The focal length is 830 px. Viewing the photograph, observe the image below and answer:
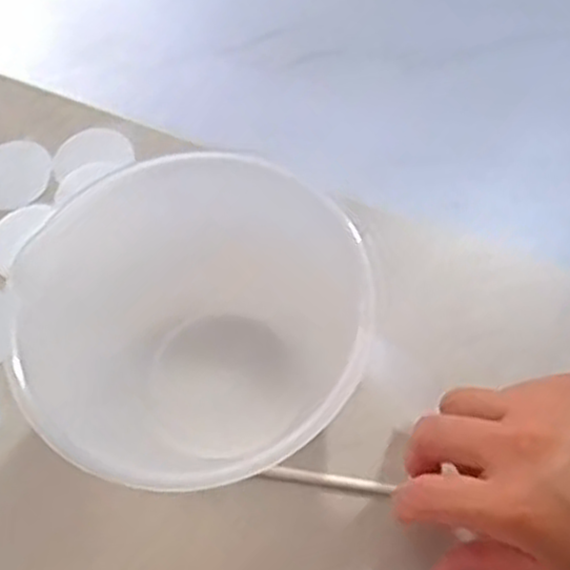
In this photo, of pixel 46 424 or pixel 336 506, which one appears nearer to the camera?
pixel 46 424

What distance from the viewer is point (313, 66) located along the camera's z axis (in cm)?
154.9

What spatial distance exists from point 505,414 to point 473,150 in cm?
117.3

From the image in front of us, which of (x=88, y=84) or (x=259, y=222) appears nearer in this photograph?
(x=259, y=222)

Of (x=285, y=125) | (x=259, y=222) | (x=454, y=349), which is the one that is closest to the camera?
(x=259, y=222)

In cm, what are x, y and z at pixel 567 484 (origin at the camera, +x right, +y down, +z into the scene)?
(10.8, 7.6, 31.1)

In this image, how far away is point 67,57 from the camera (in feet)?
5.22

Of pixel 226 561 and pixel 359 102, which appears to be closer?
pixel 226 561

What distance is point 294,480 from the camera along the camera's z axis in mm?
419

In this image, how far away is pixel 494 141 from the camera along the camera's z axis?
1.43m

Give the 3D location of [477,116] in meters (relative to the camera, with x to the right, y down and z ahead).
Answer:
(0.335, -0.293, 1.438)

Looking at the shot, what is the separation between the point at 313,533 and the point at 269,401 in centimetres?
7.0

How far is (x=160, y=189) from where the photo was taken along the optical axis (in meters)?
0.41

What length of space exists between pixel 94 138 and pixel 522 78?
1.03 metres

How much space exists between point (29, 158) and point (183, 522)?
0.25 meters

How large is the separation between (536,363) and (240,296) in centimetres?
16.3

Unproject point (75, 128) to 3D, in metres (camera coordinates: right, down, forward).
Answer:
(-0.133, -0.099, 0.544)

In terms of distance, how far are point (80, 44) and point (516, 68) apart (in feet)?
2.61

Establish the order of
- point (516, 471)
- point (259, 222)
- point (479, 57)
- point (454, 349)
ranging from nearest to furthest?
point (516, 471) → point (259, 222) → point (454, 349) → point (479, 57)

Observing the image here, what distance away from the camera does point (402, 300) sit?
0.47 m

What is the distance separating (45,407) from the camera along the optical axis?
1.152ft

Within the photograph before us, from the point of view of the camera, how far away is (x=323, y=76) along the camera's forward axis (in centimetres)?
154.7

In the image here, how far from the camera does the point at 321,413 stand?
35.2 cm
